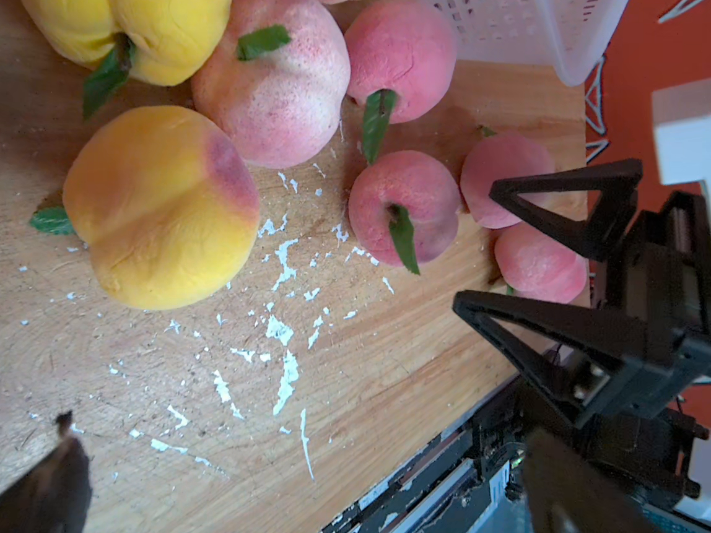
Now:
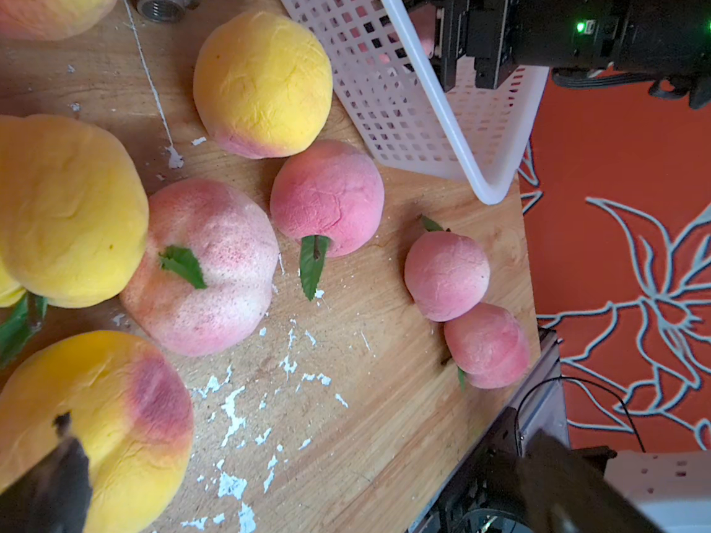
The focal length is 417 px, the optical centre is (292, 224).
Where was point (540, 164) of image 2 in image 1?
[608, 110]
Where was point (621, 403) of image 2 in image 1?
hidden
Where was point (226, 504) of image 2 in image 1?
[272, 346]
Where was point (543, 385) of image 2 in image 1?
hidden
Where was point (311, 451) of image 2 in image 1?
[355, 324]
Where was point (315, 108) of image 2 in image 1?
out of view
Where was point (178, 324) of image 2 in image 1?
[252, 107]
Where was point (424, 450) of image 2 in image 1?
[464, 362]
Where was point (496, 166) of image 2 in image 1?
[576, 52]
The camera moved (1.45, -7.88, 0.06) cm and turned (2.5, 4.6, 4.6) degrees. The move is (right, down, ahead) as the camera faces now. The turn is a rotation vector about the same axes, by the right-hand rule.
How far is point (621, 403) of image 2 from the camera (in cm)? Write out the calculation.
Match in image 1: hidden, so can't triangulate
Depth ≈ 65.4 cm
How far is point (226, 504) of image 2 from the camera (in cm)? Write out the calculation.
Match in image 1: (272, 346)
Lens distortion: small, but non-square pixels can throw off triangulation
Depth ≈ 26.2 cm
